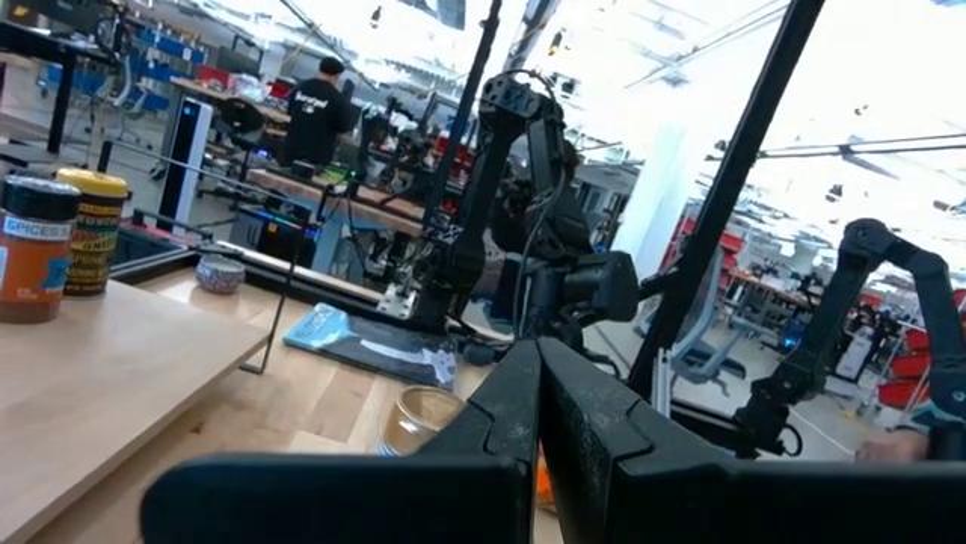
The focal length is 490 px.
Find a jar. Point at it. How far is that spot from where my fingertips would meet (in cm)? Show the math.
Where the fingertips would meet: at (532, 361), depth ≈ 11.0 cm
Jar: at (38, 201), depth ≈ 35.2 cm
Ahead = object depth − fingertip depth = 35.2 − 11.0 = 24.2 cm
Right of the fingertips ≈ -33.6 cm
Down from the fingertips ≈ -7.3 cm
Total distance = √(ahead² + right² + down²) = √(24.2² + (-33.6)² + (-7.3)²) = 42.0 cm
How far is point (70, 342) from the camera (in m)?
0.372
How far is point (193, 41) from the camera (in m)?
3.875
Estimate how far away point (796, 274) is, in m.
4.233
